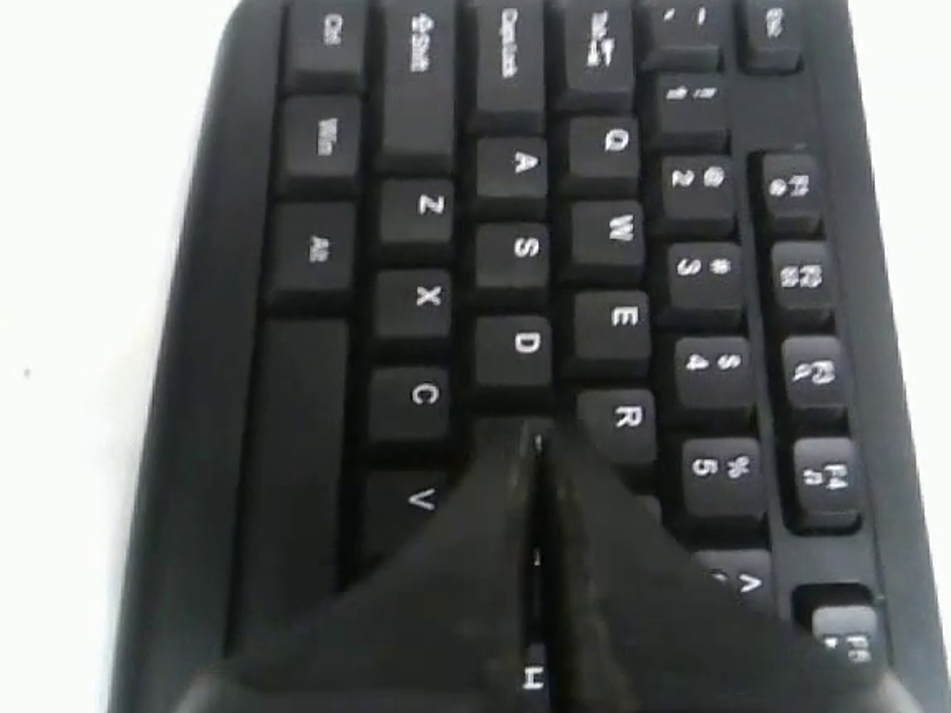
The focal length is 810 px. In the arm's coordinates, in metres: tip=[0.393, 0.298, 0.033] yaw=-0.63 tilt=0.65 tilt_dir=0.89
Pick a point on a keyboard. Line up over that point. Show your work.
Keyboard: at (481, 203)
Going straight down, the gripper lands at: (528, 525)
Error right in the image: about -0.011 m
Error up in the image: about 0.063 m
Image right, in the arm's axes = (cos(yaw), sin(yaw)) = (cos(-0.63), sin(-0.63)) = (0.808, -0.589)
Image up, in the arm's axes = (-sin(yaw), cos(yaw)) = (0.589, 0.808)
Move = error right * image right + error up * image up = -0.011 * (0.808, -0.589) + 0.063 * (0.589, 0.808) = (0.028, 0.057) m
Target = tip + move = (0.393, 0.298) + (0.028, 0.057) = (0.421, 0.355) m
Length of the move = sqrt(0.028^2 + 0.057^2) = 0.064 m
Already lined up (within 0.02 m)? 0.064 >= 0.02, so no
